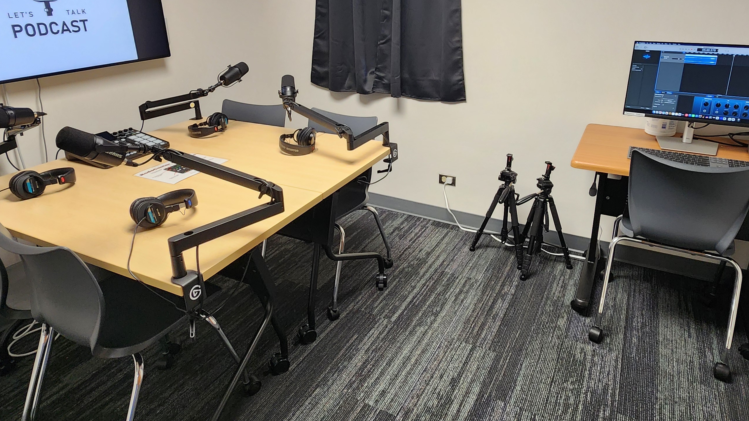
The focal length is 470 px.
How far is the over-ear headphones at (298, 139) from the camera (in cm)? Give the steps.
Edges: (279, 147), (315, 137)
True span ≈ 18.3 cm
Span in pixels = √((315 − 279)² + (147 − 137)²) = 37 px
Depth = focal length × true span ÷ span in pixels = 470 × 18.3 ÷ 37 = 232.5 cm
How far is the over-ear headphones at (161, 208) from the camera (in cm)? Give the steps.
Edges: (130, 216), (197, 202)
True span ≈ 22.6 cm
Span in pixels = √((197 − 130)² + (216 − 202)²) = 68 px
Depth = focal length × true span ÷ span in pixels = 470 × 22.6 ÷ 68 = 156.2 cm
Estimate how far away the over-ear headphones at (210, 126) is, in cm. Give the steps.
Edges: (188, 131), (228, 119)
True span ≈ 23.3 cm
Span in pixels = √((228 − 188)² + (131 − 119)²) = 42 px
Depth = focal length × true span ÷ span in pixels = 470 × 23.3 ÷ 42 = 260.7 cm
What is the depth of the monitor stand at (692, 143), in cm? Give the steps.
Edges: (656, 137), (718, 145)
True span ≈ 31.4 cm
Span in pixels = √((718 − 656)² + (145 − 137)²) = 63 px
Depth = focal length × true span ÷ span in pixels = 470 × 31.4 ÷ 63 = 234.3 cm
